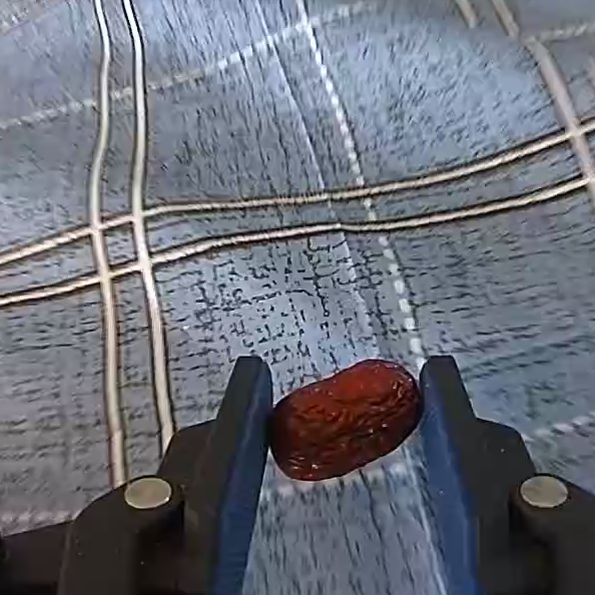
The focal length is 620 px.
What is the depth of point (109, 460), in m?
0.15
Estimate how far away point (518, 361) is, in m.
0.16
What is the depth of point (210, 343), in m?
0.16
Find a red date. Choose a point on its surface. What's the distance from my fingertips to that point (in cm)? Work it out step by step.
Where the fingertips would meet: pixel (345, 374), depth ≈ 13.1 cm
Red date: pixel (351, 418), depth ≈ 10.7 cm
Ahead = object depth − fingertip depth = 10.7 − 13.1 = -2.4 cm
Right of the fingertips ≈ 0.1 cm
Down from the fingertips ≈ 0.2 cm
Straight-line distance = √(ahead² + right² + down²) = √((-2.4)² + 0.1² + 0.2²) = 2.4 cm
